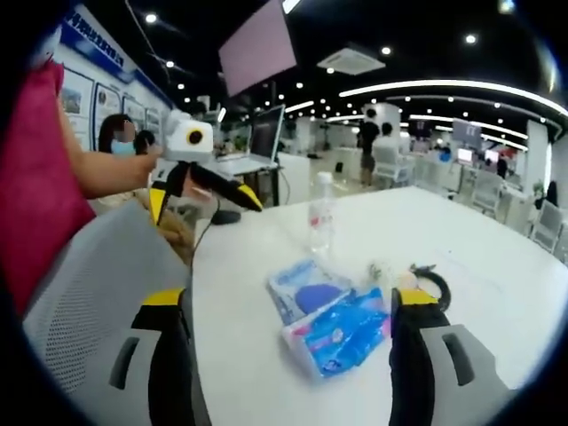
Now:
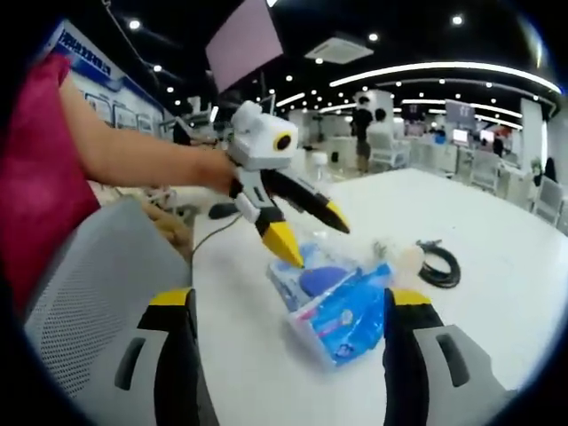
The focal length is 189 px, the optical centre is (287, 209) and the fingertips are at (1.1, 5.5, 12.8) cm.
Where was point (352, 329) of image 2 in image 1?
[341, 346]
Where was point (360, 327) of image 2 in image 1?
[349, 345]
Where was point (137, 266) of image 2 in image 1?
[139, 270]
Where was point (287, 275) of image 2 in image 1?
[285, 290]
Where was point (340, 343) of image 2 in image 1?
[329, 358]
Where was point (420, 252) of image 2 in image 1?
[413, 277]
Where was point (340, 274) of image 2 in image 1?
[335, 293]
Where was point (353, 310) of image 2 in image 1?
[344, 329]
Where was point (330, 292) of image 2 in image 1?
[324, 310]
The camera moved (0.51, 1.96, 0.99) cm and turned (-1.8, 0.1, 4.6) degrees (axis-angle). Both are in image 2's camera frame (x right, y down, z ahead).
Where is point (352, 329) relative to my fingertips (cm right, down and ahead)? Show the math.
In image 1: (341, 346)
Lens distortion: too large to triangulate
Depth by eye ≈ 16.4 cm
Right of the camera ≈ 6.9 cm
Down from the camera ≈ 12.9 cm
From the fingertips = (right, down, depth) − fingertips = (6.9, 12.9, 16.4) − (1.1, 5.5, 12.8) = (5.8, 7.4, 3.6) cm
Between the fingers? no
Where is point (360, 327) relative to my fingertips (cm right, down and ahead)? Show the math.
In image 1: (349, 345)
Lens distortion: too large to triangulate
Depth by eye ≈ 16.3 cm
Right of the camera ≈ 7.9 cm
Down from the camera ≈ 12.8 cm
From the fingertips = (right, down, depth) − fingertips = (7.9, 12.8, 16.3) − (1.1, 5.5, 12.8) = (6.8, 7.3, 3.5) cm
Between the fingers? no
